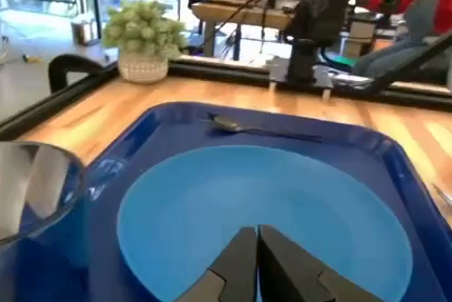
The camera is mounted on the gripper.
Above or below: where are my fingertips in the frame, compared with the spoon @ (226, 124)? below
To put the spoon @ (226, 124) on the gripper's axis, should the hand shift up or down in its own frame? down
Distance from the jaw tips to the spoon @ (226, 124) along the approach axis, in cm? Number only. 38.7
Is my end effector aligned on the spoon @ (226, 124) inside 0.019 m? no
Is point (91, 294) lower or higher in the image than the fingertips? lower
